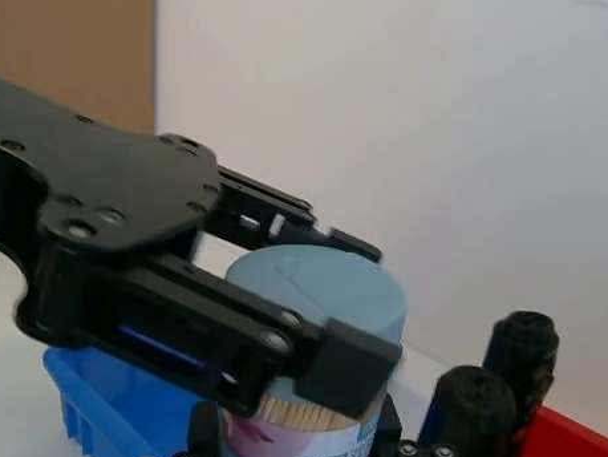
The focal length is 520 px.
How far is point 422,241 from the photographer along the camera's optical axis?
1.796 feet

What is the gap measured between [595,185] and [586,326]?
12.1cm

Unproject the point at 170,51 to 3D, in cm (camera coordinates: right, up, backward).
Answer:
(-19.5, 25.8, -76.4)

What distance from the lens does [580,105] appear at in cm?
42.6

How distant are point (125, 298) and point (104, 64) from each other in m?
0.72

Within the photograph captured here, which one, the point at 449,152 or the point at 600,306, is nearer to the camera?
the point at 600,306

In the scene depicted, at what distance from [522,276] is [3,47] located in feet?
2.11

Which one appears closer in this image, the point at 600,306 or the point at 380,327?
the point at 380,327

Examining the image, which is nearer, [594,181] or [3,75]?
[594,181]

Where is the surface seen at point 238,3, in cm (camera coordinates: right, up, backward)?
(-8.2, 27.8, -65.3)

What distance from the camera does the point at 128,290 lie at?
0.10 m

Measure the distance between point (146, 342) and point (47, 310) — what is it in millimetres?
20

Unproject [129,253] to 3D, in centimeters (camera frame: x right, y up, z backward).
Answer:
(-3.3, -0.5, -9.8)

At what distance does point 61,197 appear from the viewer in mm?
101

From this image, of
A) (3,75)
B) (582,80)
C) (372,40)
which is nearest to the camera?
(582,80)

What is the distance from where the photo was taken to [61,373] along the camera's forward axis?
354 millimetres

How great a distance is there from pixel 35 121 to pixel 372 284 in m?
0.10

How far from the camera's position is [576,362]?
18.27 inches

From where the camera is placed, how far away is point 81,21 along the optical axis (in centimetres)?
68.7

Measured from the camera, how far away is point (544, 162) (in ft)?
1.48

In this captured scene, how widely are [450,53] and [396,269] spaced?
223 mm

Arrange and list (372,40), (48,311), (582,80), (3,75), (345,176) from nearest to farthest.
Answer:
(48,311)
(582,80)
(372,40)
(345,176)
(3,75)

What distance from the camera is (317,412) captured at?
0.397ft
